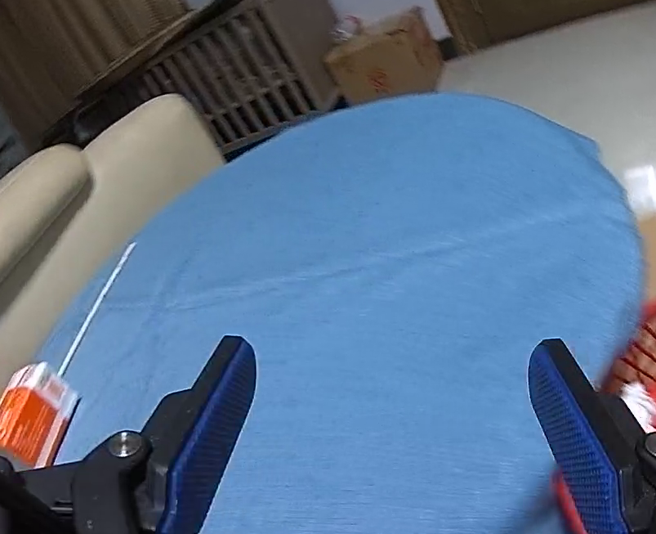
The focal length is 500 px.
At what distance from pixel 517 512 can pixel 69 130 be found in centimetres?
404.3

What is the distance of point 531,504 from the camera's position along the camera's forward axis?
0.852 feet

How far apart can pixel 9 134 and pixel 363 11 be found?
3.396 m

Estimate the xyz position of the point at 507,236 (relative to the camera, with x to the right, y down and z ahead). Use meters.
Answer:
(0.163, -0.026, 0.438)

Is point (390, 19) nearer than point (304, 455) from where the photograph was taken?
No

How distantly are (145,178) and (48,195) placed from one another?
0.256 m

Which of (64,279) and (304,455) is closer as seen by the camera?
(304,455)

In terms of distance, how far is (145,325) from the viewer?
66.9 cm

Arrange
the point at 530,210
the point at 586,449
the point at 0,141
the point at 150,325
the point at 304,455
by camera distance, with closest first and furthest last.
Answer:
the point at 586,449, the point at 304,455, the point at 530,210, the point at 150,325, the point at 0,141

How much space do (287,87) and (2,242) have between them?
181.3cm

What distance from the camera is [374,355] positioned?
421 mm

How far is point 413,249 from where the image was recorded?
0.500 m

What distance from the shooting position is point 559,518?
27.0cm

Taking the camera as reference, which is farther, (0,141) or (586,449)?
(0,141)

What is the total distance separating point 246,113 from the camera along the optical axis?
2.500 metres

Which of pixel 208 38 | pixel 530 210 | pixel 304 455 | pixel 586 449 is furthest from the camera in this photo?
pixel 208 38

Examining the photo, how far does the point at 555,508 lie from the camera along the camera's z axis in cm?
26.7

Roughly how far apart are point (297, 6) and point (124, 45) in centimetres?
155.6

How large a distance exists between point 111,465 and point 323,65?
254.0 centimetres

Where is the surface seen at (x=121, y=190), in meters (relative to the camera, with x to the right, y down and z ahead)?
(-0.451, -0.153, 1.016)

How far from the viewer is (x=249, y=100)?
2.432 m

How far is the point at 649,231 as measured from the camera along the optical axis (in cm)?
54.3

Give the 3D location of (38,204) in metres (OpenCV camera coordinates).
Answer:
(-0.557, -0.101, 0.842)
